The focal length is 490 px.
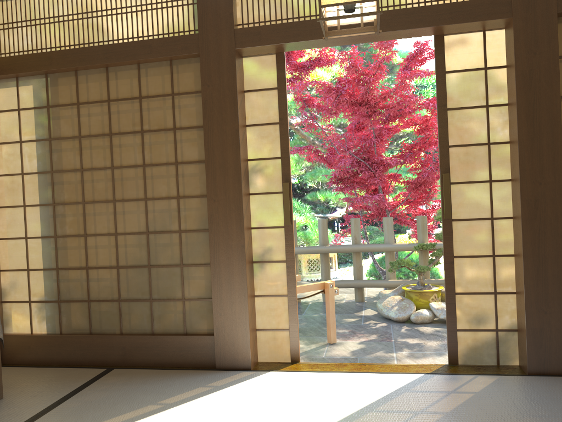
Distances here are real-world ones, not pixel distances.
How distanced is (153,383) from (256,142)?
180 cm

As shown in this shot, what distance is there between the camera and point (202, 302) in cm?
354

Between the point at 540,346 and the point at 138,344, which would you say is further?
the point at 138,344

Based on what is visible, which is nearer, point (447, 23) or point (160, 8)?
point (447, 23)

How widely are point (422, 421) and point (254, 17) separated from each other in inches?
108

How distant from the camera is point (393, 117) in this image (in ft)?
20.8

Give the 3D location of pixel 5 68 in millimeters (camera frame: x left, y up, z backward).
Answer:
(2098, 1079, -3703)

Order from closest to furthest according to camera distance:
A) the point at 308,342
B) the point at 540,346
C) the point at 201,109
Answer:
1. the point at 540,346
2. the point at 201,109
3. the point at 308,342

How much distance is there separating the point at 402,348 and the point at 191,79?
8.93 feet

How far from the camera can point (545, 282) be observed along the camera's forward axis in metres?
3.02

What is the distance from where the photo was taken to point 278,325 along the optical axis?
3552 millimetres

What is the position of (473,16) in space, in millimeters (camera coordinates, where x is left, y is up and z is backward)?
(-1210, 1221, -3062)

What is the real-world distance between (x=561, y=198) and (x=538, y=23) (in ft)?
3.53

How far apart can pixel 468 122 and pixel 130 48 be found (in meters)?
2.43

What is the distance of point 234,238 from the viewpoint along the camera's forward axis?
3389 millimetres

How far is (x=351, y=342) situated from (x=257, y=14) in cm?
280

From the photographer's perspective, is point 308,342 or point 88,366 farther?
point 308,342

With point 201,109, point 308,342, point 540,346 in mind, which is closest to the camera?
point 540,346

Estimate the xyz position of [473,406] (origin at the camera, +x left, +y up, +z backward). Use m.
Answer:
(-1.03, -1.05, -2.62)

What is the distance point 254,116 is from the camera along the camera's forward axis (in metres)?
3.55

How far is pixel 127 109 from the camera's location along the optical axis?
3.62 meters

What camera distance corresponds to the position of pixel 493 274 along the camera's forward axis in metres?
3.26

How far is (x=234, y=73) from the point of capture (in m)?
3.36
